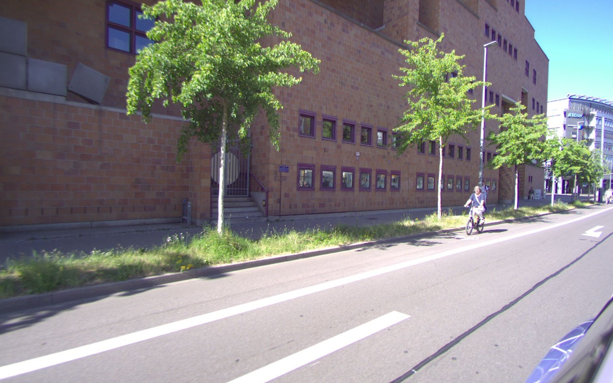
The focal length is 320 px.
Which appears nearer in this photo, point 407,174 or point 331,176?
point 331,176

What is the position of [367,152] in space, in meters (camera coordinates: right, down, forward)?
(2.83, -1.72, 14.92)

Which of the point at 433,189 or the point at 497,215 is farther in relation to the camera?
the point at 433,189

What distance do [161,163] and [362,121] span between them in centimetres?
870

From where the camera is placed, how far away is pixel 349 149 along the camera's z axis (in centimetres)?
1407

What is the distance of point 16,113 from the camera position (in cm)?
780

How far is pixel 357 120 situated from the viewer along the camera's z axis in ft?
47.0

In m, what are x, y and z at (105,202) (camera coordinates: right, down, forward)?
(-5.68, 0.29, 9.08)

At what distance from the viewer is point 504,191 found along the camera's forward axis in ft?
92.9

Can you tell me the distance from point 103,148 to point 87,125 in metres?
0.70

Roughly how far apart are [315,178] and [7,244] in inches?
361

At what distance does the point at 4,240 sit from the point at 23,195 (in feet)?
4.59

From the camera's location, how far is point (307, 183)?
12.8 m

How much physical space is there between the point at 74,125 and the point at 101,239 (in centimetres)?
326

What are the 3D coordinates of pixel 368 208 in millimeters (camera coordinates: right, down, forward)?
(2918, 768, 15107)

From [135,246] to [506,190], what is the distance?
30.0m

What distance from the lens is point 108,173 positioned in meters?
9.10

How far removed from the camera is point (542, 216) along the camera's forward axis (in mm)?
18809

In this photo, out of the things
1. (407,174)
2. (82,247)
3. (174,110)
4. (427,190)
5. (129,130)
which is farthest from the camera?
(427,190)

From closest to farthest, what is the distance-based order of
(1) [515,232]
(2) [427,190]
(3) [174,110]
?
(1) [515,232], (3) [174,110], (2) [427,190]

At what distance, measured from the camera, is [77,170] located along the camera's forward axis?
863 centimetres

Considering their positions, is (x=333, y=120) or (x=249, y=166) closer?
(x=249, y=166)

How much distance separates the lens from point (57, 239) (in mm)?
7424
